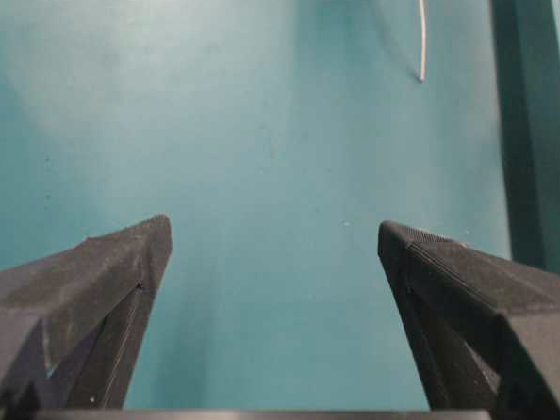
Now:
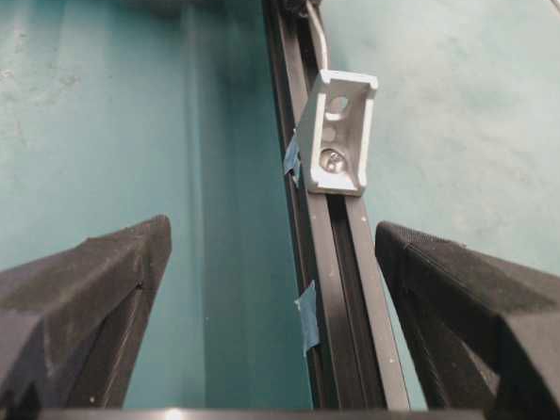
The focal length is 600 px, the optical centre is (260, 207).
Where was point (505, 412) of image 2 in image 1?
on the gripper
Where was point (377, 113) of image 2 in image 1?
out of view
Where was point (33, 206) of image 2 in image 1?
[371, 77]
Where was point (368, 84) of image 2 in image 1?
out of view
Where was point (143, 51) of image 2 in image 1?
out of view
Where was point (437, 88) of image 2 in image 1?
out of view
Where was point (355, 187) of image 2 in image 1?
out of view
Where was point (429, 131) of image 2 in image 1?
out of view
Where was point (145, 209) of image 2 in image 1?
[453, 82]
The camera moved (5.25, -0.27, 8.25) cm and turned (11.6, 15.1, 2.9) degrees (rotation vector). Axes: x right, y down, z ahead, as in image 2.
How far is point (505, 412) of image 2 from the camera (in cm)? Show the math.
Match in image 1: it moves with the camera, so can't triangulate
Depth by eye ≈ 9.8 cm
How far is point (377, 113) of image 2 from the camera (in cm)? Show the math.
Match in image 1: out of view, so can't triangulate
Depth by eye ≈ 28.0 cm
